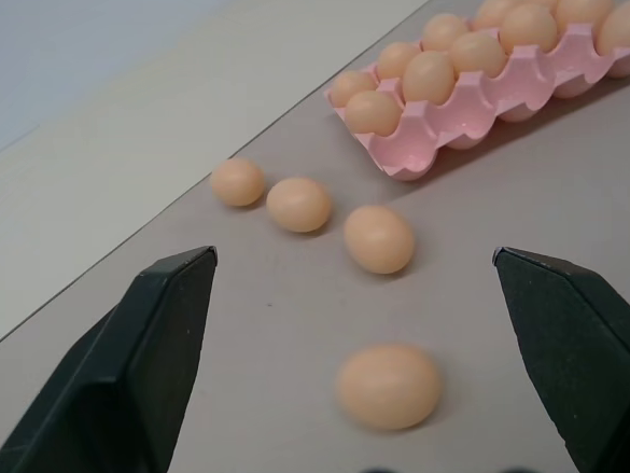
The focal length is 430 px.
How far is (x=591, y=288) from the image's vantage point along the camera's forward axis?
74 millimetres

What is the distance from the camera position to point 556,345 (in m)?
0.08

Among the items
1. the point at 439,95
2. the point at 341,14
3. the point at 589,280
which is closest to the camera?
the point at 589,280

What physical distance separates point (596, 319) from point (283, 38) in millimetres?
544

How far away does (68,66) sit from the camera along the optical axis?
60.3 cm

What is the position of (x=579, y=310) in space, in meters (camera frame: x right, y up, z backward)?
(0.045, -0.013, -0.072)

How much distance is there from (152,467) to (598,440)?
7.1 cm

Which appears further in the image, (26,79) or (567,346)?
(26,79)

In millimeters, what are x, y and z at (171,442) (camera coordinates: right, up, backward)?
(-24, -35, -71)

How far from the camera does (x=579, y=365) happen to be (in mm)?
72

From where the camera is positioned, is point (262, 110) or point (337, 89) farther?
point (262, 110)

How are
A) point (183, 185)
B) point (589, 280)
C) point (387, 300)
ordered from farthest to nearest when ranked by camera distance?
point (183, 185) → point (387, 300) → point (589, 280)

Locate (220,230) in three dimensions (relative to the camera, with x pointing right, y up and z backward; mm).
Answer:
(-74, 5, -334)

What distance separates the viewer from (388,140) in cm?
30.6

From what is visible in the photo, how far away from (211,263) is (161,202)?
1.021 ft

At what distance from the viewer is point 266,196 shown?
0.34 metres

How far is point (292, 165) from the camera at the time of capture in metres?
0.36

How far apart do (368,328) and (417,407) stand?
61 mm

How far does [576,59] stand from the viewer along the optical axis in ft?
0.98

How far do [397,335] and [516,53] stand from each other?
0.725ft

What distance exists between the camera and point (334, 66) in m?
0.45

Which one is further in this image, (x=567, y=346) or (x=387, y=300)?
(x=387, y=300)
